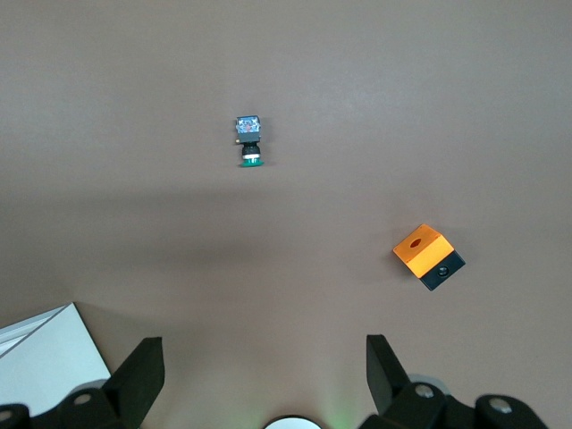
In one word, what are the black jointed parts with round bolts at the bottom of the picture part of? Gripper
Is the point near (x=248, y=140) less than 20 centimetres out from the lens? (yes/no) no
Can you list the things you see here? There is an orange and black block, a small dark item with a green end, a white angular object, a white rounded object at the bottom edge, and two black gripper fingers.
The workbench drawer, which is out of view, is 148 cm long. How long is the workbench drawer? The workbench drawer is 148 cm long.
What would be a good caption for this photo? A robot gripper hovers over a plain surface with a few small objects spread across it.
